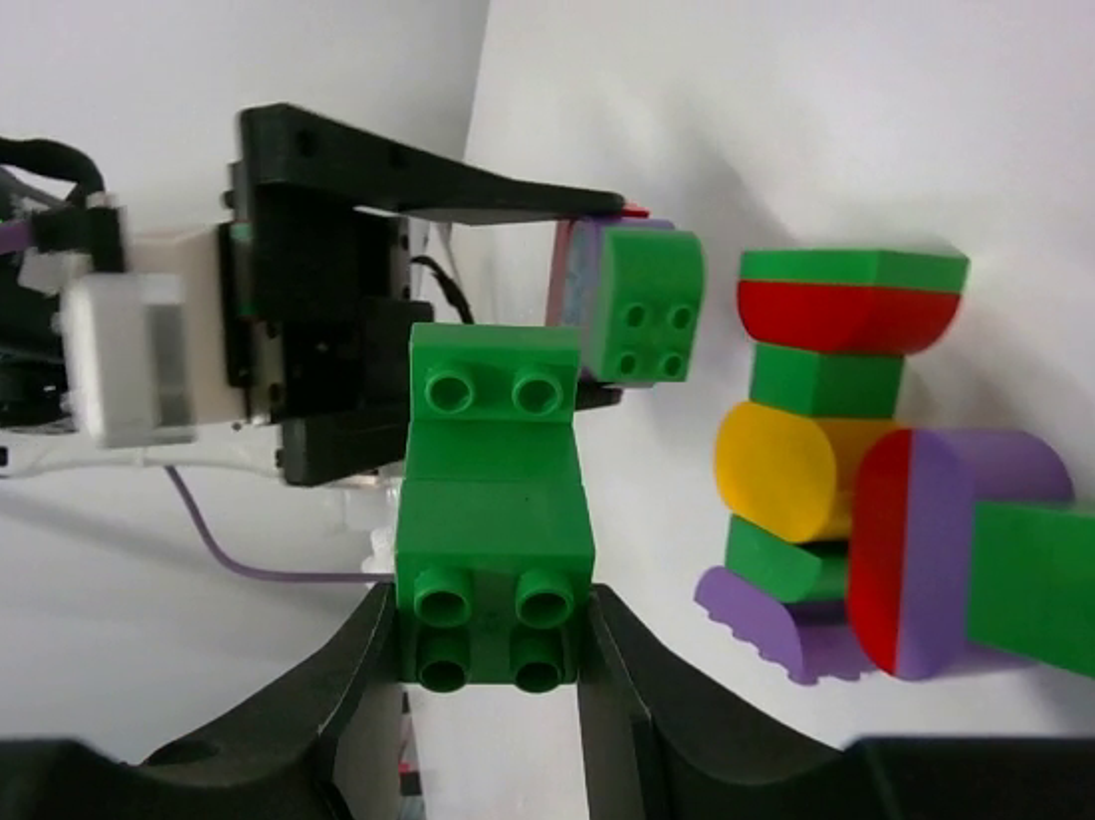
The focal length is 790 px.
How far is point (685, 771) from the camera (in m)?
0.065
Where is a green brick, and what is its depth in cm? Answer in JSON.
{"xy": [793, 379], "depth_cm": 23.4}
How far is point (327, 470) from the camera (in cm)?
24.0
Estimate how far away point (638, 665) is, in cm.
10.1
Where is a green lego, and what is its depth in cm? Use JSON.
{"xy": [1048, 602], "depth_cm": 15.7}
